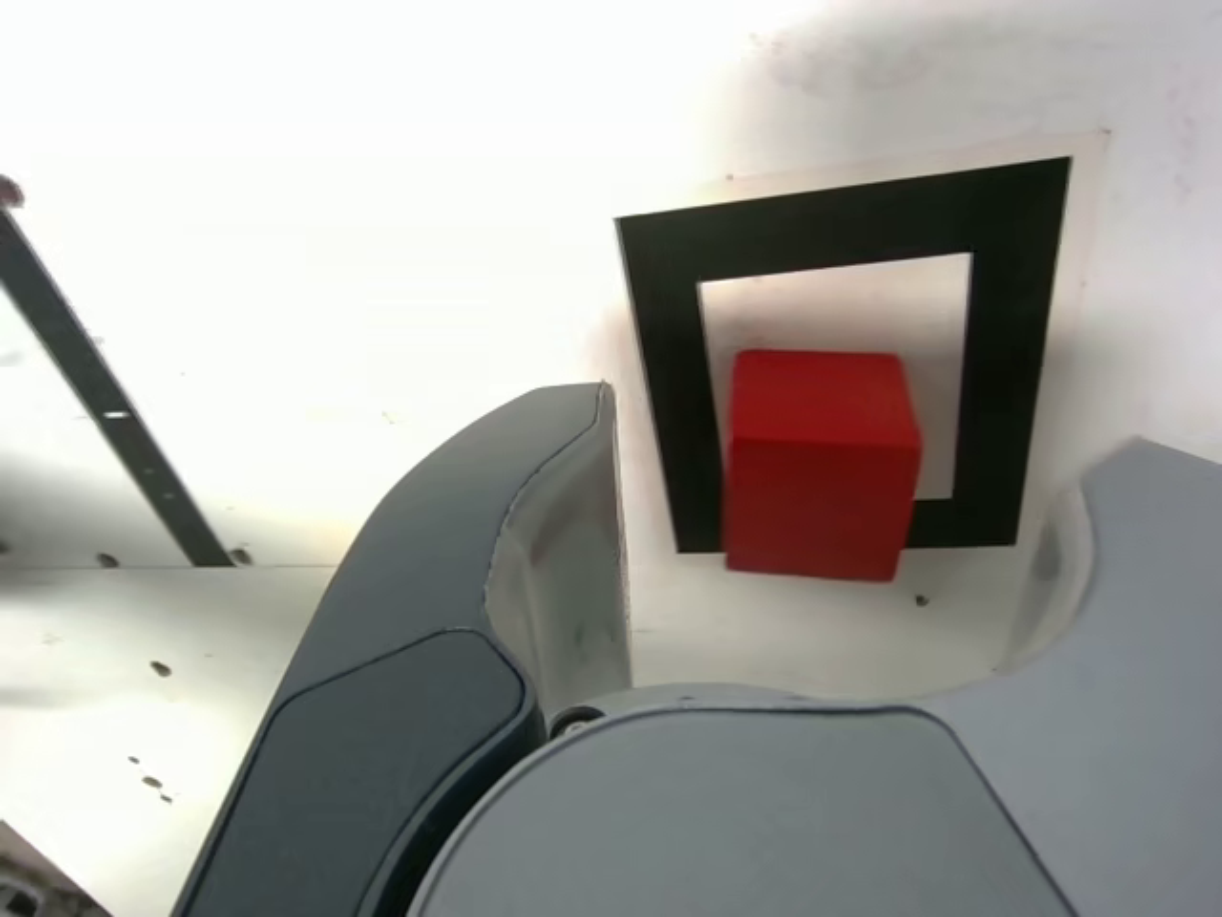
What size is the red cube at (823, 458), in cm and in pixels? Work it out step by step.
Physical span ≈ 5.4 cm
Opposite edges: (816, 575), (831, 354)
Apparent span = sqrt((831 - 816)^2 + (575 - 354)^2) = 222 px
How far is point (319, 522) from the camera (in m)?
0.258
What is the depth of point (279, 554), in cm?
27.3
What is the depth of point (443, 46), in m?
0.162
